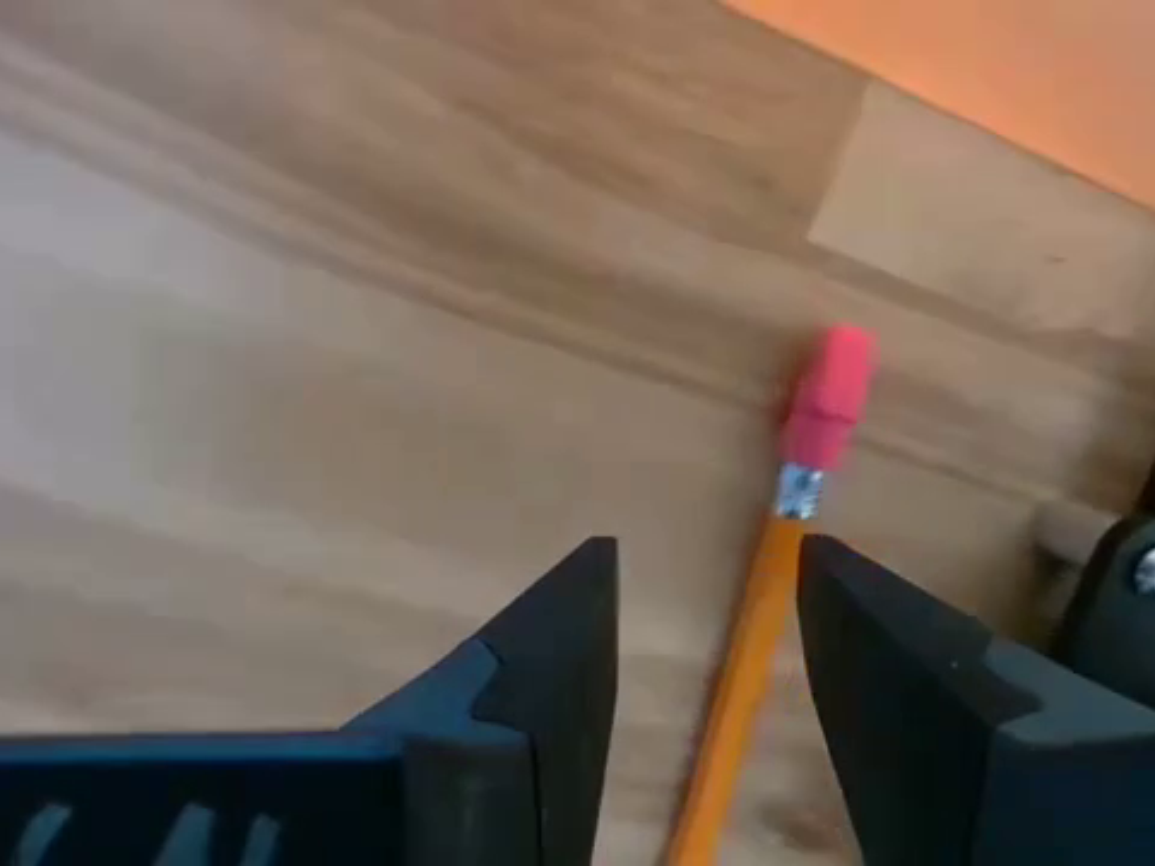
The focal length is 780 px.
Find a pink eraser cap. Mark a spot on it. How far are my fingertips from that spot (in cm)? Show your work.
Where the fingertips would meet: pixel (722, 569), depth ≈ 10.9 cm
Pink eraser cap: pixel (836, 381), depth ≈ 14.2 cm
Ahead = object depth - fingertip depth = 14.2 - 10.9 = 3.3 cm
Right of the fingertips ≈ 2.4 cm
Down from the fingertips ≈ -2.8 cm
Distance = sqrt(ahead^2 + right^2 + down^2) = sqrt(3.3^2 + 2.4^2 + (-2.8)^2) = 4.9 cm
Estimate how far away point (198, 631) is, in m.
0.13
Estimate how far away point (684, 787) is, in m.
0.16
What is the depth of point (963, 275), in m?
0.15
